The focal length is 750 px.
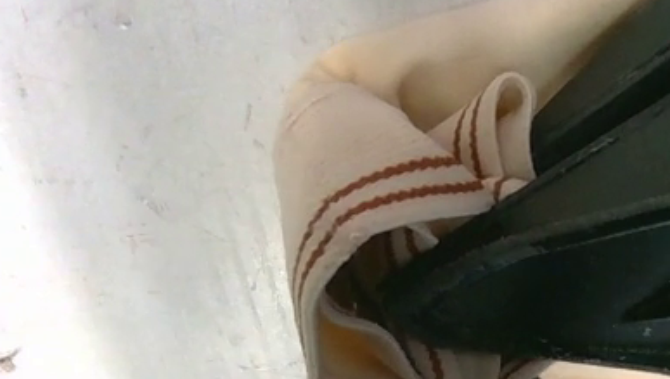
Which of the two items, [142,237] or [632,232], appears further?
[142,237]

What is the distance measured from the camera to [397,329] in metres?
0.111

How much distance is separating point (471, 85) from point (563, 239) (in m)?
0.040

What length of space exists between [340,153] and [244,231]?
0.042 m

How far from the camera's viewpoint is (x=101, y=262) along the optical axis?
14.6 cm

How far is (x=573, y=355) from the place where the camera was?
107 mm

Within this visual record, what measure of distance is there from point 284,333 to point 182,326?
2.0cm

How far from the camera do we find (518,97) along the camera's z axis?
0.364ft

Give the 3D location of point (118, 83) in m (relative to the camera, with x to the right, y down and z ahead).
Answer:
(-0.034, -0.016, 0.131)

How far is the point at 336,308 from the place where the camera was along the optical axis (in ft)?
0.340

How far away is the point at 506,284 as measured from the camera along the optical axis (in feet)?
0.326

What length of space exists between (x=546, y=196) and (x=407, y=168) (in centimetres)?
1.9

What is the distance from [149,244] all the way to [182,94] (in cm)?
3.0

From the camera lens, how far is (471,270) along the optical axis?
0.100 metres

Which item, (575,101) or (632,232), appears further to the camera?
(575,101)

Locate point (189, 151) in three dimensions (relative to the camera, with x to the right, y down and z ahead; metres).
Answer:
(-0.024, -0.006, 0.135)

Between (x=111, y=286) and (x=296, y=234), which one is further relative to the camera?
(x=111, y=286)

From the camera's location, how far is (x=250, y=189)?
13.7 cm

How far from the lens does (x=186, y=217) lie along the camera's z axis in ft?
0.461

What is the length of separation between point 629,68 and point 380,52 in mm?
39

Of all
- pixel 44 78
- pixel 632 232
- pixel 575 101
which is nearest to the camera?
pixel 632 232

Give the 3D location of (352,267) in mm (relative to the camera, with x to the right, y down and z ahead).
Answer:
(3, 11, 108)

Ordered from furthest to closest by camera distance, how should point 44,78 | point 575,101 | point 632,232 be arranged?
point 44,78 → point 575,101 → point 632,232
